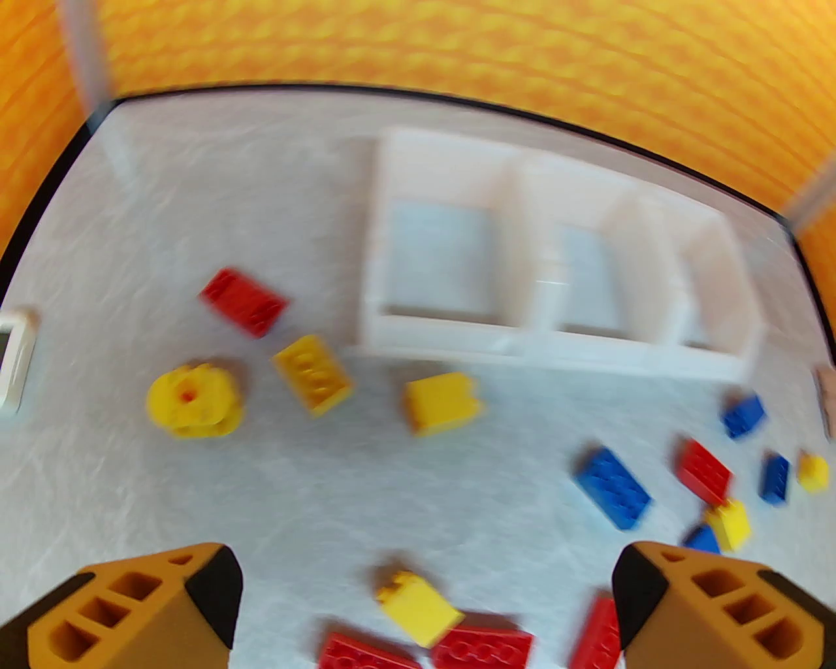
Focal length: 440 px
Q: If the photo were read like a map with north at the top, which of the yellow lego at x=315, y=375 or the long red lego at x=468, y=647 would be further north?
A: the yellow lego
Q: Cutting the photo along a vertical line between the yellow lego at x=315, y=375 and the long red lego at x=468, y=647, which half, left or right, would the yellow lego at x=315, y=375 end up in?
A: left
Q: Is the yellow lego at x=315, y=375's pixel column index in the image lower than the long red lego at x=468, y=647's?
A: yes
